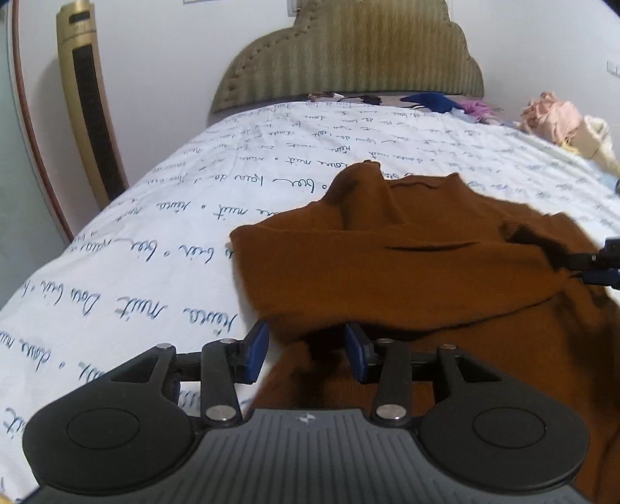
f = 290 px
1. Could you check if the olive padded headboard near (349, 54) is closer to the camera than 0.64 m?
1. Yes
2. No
2
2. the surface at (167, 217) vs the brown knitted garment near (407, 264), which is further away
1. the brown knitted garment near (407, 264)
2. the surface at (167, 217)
2
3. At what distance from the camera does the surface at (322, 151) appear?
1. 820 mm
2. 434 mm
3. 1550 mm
2
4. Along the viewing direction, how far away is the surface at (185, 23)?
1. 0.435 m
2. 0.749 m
2
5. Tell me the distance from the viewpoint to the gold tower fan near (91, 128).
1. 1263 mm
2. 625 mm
2
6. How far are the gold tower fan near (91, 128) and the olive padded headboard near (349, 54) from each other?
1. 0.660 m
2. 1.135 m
2
